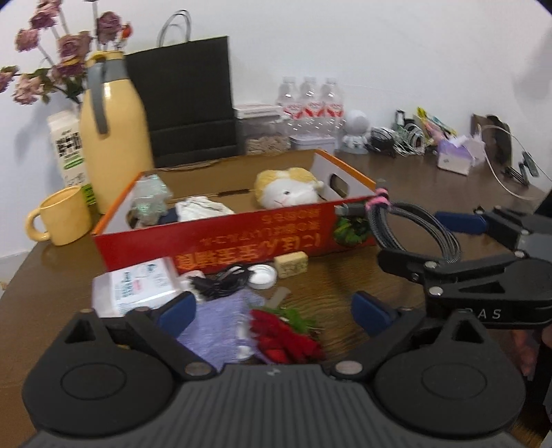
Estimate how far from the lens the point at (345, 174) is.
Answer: Roughly 36.0 cm.
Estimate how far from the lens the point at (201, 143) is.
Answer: Roughly 55.0 cm.
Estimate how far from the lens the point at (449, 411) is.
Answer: Roughly 3.6 cm.
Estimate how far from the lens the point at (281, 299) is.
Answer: Roughly 23.4 cm.
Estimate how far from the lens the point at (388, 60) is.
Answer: Roughly 65.5 cm.
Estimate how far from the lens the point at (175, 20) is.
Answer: Roughly 46.3 cm.
